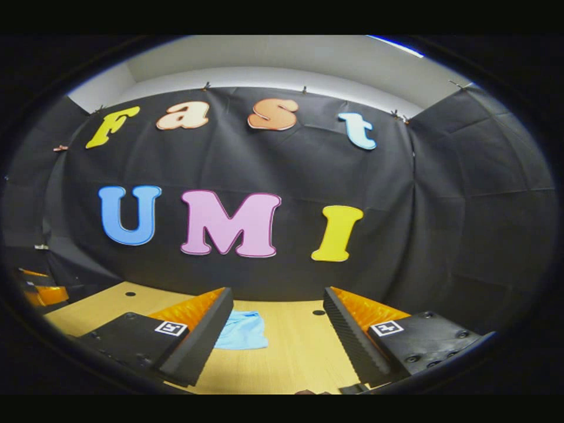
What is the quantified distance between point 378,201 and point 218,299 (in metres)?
0.753

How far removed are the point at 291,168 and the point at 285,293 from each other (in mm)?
590

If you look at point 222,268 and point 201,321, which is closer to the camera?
point 201,321

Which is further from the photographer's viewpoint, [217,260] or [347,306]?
[217,260]

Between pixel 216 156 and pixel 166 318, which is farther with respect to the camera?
pixel 216 156

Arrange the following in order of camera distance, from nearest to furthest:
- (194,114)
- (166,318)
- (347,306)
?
(166,318), (347,306), (194,114)

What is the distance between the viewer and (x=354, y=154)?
65.5 cm

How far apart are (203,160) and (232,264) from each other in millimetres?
460

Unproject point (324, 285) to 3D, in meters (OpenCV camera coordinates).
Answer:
(0.194, 0.375, 0.727)

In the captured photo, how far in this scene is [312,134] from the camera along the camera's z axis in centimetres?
61.9

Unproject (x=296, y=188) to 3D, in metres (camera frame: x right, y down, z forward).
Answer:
(0.052, -0.096, 0.644)

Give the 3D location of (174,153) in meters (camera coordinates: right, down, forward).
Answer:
(-0.399, -0.259, 0.540)

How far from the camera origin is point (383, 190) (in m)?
0.682

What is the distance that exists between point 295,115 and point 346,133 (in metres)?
0.223

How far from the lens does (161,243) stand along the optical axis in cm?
58.1

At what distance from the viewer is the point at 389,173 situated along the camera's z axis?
0.670m

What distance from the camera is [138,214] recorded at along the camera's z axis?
53.5 cm

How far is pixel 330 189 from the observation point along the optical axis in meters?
0.662

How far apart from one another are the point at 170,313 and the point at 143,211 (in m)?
0.670

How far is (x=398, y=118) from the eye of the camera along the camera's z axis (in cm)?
62.8

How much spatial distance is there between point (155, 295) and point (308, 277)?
0.737m

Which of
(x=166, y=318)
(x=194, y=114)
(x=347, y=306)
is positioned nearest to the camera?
(x=166, y=318)

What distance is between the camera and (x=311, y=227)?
0.676 meters
